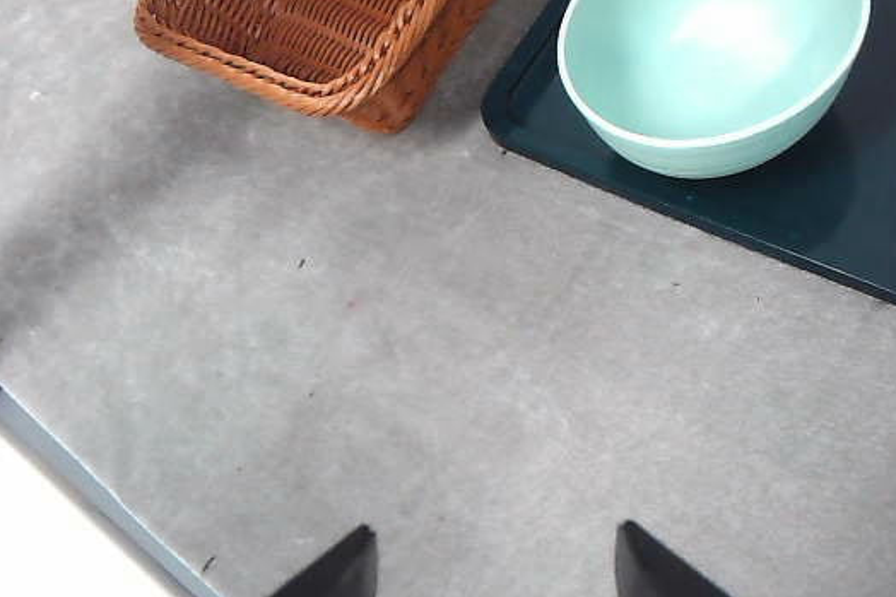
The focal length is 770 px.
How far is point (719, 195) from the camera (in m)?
0.34
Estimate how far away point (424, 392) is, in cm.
35.6
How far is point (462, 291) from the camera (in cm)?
36.9
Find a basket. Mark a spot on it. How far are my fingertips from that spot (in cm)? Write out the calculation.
Where the fingertips would meet: pixel (498, 549), depth ≈ 12.3 cm
Basket: pixel (318, 24), depth ≈ 45.9 cm
Ahead = object depth − fingertip depth = 45.9 − 12.3 = 33.6 cm
Right of the fingertips ≈ -10.4 cm
Down from the fingertips ≈ -23.1 cm
Distance = √(ahead² + right² + down²) = √(33.6² + (-10.4)² + (-23.1)²) = 42.1 cm
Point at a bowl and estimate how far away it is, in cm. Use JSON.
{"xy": [710, 57], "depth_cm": 36.2}
